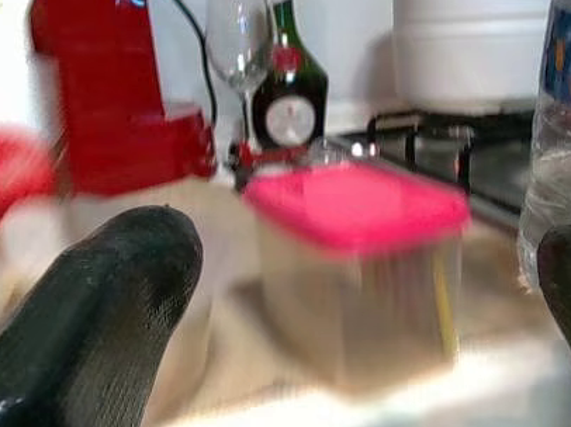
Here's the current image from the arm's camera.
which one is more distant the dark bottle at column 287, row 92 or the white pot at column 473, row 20 The dark bottle.
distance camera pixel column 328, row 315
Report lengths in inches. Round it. Around 8 in.
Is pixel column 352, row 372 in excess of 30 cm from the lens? No.
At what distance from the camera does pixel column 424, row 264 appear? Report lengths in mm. Around 205 mm.
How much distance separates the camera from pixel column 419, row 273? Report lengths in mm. Around 205 mm.
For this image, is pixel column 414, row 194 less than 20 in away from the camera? Yes.
